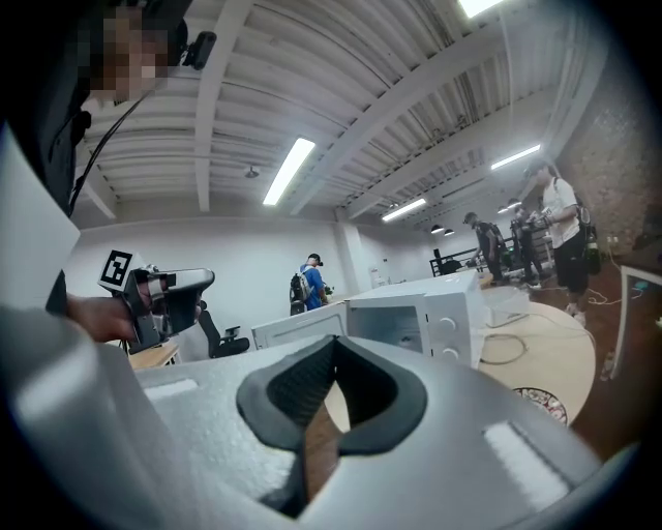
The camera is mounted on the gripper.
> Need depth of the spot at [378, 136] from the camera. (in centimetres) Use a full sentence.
Relative to the camera, the spot at [378, 136] sits at a depth of 185.7 cm.
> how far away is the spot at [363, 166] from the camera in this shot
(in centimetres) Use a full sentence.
The estimated depth of the spot at [363, 166] from the camera is 251.1 cm.
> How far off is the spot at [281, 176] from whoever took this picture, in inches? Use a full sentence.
The range from the camera to the spot at [281, 176] is 62.3 in.
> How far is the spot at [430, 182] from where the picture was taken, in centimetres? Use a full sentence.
The spot at [430, 182] has a depth from the camera of 337.6 cm.
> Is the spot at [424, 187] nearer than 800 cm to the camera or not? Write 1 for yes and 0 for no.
1
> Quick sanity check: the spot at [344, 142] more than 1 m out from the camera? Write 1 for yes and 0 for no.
1
